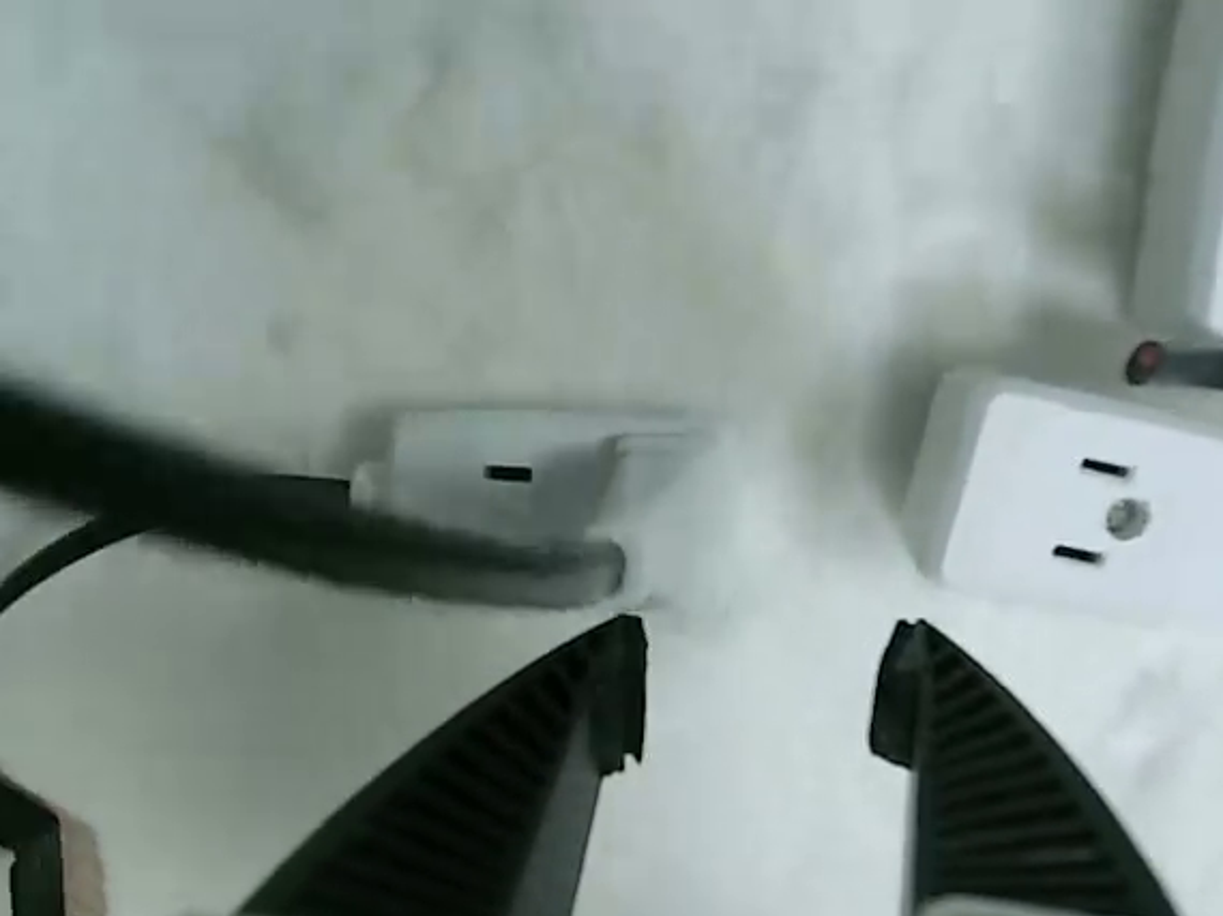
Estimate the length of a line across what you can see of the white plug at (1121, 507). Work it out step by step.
Real size ≈ 3.0 cm
Edges: (1100, 611), (1143, 408)
Size in the image = √((1143 - 1100)² + (611 - 408)²) = 208 px
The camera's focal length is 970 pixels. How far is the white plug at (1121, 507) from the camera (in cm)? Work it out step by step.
Distance = focal length × real size / size in the image = 970 × 3.0 / 208 = 14.0 cm
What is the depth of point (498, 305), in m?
0.154
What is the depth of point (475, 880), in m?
0.086
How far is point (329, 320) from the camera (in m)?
0.156
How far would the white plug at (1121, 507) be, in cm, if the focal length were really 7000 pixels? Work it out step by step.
Distance = focal length × real size / size in the image = 7000 × 3.0 / 208 = 101.0 cm
